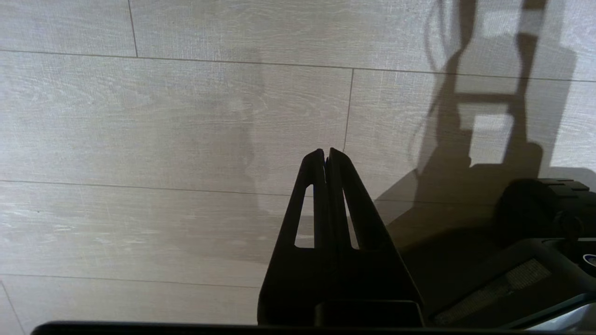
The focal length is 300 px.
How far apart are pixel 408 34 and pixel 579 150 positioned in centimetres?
30.8

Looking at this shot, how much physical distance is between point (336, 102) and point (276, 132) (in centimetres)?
9.5

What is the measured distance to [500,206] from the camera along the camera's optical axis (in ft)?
1.513

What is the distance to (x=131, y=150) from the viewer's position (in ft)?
1.489

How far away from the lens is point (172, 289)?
0.569m

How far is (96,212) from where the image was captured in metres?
0.503

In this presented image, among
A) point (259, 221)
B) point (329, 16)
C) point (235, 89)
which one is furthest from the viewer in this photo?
point (259, 221)

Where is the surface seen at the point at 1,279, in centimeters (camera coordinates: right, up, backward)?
(-56.8, -20.9, -57.3)

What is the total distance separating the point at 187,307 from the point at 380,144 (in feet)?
1.565

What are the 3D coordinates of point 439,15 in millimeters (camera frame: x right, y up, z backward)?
(170, 189, -369)

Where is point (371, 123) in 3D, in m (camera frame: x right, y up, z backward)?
(0.101, 0.065, -0.427)

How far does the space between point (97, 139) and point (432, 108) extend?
0.485 meters

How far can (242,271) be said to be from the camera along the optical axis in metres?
0.545

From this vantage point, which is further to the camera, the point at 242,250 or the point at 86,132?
the point at 242,250

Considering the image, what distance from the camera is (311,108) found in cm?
42.0

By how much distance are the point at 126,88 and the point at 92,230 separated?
26.9 centimetres

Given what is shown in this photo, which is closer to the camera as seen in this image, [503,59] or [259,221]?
[503,59]

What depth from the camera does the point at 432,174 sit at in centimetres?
45.5

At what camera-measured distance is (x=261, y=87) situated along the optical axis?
41.0 cm

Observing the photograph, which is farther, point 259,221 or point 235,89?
point 259,221

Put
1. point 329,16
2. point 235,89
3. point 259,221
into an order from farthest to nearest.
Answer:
point 259,221, point 235,89, point 329,16

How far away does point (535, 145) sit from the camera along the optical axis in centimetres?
43.3

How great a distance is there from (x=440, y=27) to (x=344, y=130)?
0.566 ft
